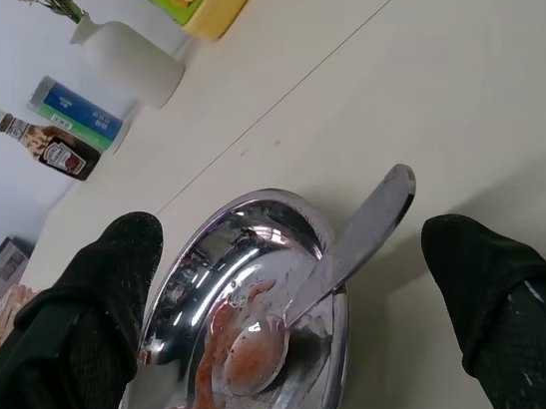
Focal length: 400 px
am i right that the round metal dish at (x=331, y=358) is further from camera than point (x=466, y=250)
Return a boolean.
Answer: true
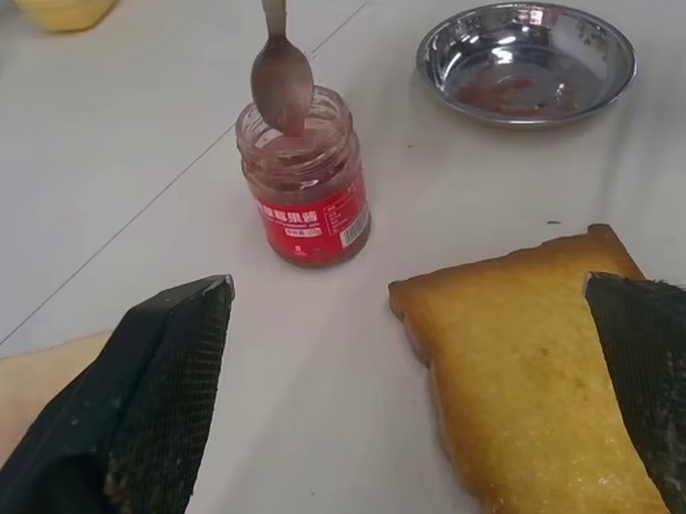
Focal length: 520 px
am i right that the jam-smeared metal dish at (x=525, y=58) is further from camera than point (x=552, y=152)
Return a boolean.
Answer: true
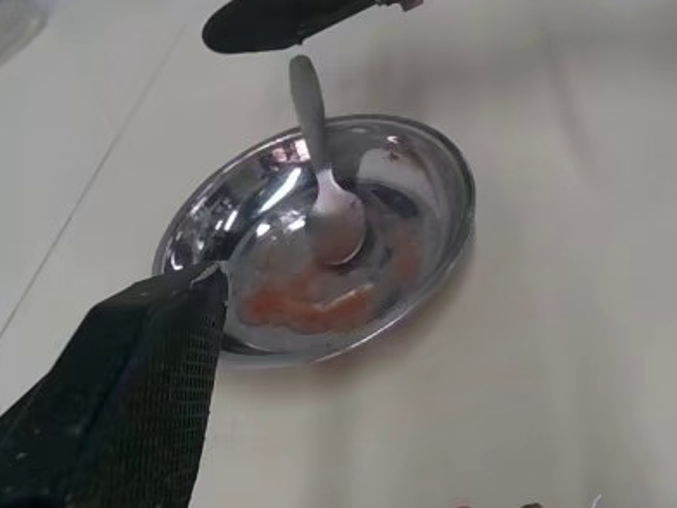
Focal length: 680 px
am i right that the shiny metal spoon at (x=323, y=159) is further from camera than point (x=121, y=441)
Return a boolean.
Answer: true
